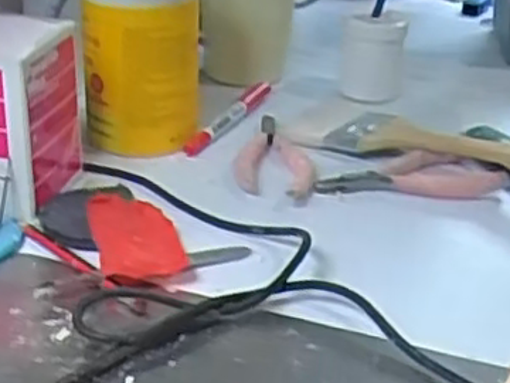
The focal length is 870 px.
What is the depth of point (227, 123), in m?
0.68
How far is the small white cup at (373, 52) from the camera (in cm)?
74.6
